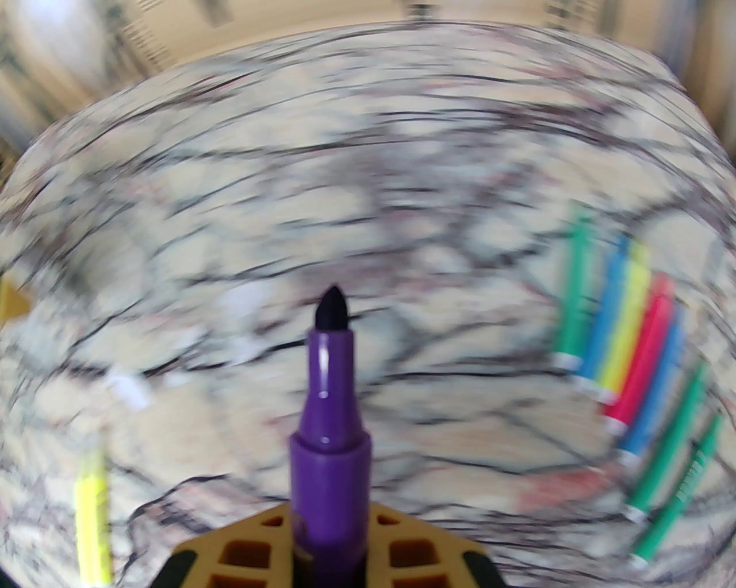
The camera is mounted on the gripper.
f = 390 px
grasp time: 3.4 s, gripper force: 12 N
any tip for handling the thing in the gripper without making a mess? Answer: Keep the exposed tip off surfaces.
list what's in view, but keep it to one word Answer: Markers
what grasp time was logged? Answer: The logged grasp time was 3.4 s.
At what distance from the camera does the point at column 233, row 330 appear? Answer: 0.254 m.
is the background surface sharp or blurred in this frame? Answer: It's blurred, with streaky smearing, especially toward the edges.
